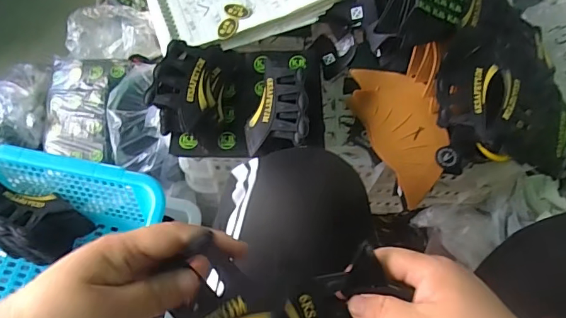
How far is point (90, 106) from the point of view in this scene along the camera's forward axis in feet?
2.399

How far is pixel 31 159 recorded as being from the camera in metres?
0.552

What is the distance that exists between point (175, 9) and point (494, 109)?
434mm

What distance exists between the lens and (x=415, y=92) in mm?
577

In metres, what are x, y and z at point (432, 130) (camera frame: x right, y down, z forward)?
(0.191, -0.036, 0.570)

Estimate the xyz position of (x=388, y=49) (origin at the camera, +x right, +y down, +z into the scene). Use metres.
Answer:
(0.142, -0.148, 0.604)

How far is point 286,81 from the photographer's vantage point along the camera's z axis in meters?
0.554

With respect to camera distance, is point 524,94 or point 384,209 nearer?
point 524,94

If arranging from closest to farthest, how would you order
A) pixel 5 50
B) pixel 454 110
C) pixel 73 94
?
1. pixel 454 110
2. pixel 73 94
3. pixel 5 50

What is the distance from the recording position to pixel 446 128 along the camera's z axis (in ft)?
1.862

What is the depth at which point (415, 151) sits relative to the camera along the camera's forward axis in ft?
1.860

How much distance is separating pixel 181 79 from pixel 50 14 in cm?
64.5

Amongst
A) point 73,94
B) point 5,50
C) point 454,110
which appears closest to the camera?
point 454,110

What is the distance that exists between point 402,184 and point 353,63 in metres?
0.179

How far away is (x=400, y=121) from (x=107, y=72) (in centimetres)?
48.0

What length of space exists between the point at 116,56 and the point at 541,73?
2.231 feet

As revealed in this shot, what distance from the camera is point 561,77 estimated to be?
642 mm

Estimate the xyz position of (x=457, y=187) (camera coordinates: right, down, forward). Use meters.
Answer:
(0.290, 0.047, 0.741)

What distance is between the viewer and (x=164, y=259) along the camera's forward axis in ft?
0.846

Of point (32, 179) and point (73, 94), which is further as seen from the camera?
point (73, 94)

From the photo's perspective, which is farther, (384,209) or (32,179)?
(384,209)

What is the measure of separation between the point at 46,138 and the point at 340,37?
1.699 ft

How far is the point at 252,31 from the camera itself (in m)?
0.596
